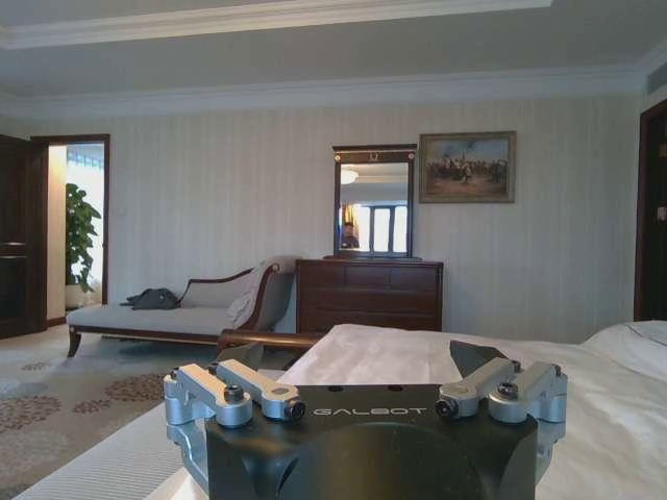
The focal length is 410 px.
Between the spot at (620, 89) and the spot at (166, 254), the one that lies farther from the camera is the spot at (166, 254).
In the real scene, the spot at (379, 340) and the dresser near (370, 297) are separated by 1.60 m, point to point.
The estimated distance from the spot at (155, 469) to the spot at (151, 441) is 0.14 m.
The direct distance between the spot at (497, 54) and the spot at (166, 254) works out to 3.21 m.
The actual distance between the spot at (620, 89) and the spot at (645, 236) is close to 1.17 m.
The picture puts the dresser near (370, 297) at a depth of 3.06 m.
